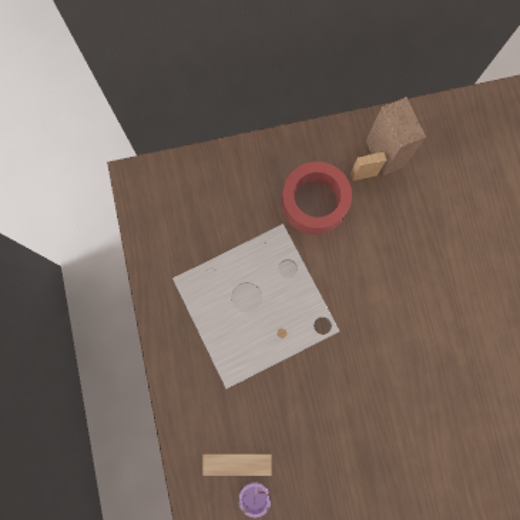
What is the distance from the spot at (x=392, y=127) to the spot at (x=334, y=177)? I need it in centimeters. 12.5
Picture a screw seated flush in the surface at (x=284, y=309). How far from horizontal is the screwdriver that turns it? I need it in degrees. 90
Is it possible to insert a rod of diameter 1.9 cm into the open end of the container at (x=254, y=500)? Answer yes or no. yes
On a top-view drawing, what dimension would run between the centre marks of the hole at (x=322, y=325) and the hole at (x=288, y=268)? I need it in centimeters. 10.8
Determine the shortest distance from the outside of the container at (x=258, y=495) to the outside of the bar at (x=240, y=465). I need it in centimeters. 1.0
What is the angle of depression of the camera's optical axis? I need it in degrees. 79
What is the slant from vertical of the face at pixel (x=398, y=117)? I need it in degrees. 89
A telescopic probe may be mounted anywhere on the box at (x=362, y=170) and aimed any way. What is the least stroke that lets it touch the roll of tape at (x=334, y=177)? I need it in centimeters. 2.0
